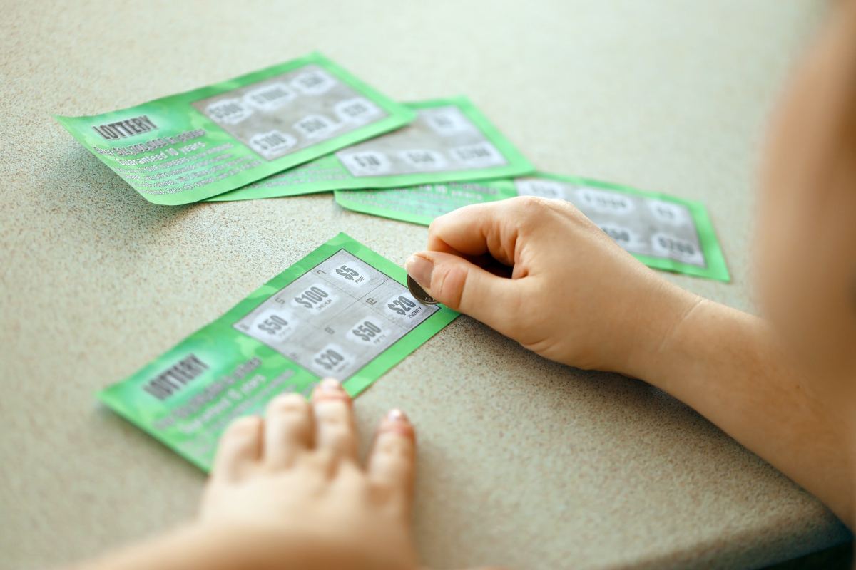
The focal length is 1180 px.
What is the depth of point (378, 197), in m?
0.428
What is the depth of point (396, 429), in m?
0.342
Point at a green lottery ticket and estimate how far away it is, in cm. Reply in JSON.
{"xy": [598, 200], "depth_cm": 46.0}
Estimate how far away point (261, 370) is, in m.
0.354
